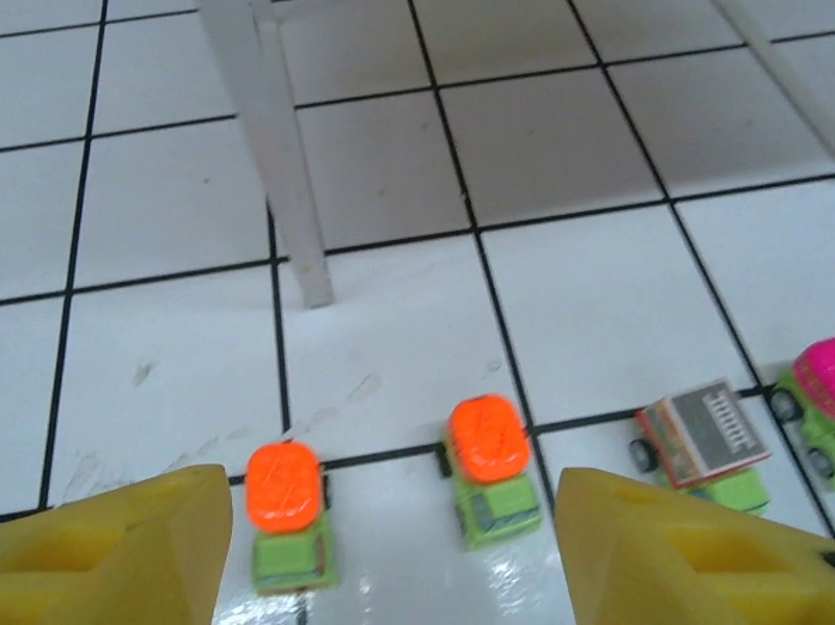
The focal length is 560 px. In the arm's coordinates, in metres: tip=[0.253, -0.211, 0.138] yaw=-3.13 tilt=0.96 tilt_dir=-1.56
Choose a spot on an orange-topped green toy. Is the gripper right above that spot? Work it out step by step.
Orange-topped green toy: pixel (482, 450)
Going straight down, the gripper lands at: (391, 549)
Offset right in the picture ≈ 0.031 m
Offset up in the picture ≈ 0.030 m
Picture right, in the arm's axes = (cos(yaw), sin(yaw)) = (cos(-3.13), sin(-3.13)) = (-1.000, -0.012)
Picture up, in the arm's axes = (-sin(yaw), cos(yaw)) = (0.012, -1.000)
Move = offset right × picture right + offset up × picture up = 0.031 × (-1.000, -0.012) + 0.030 × (0.012, -1.000) = (-0.031, -0.030) m
New position = tip + move = (0.253, -0.211) + (-0.031, -0.030) = (0.222, -0.241) m
Length of the move = √((-0.031)² + (-0.030)²) = 0.043 m
Lined up (within 0.02 m)? 0.043 ≥ 0.02, so no
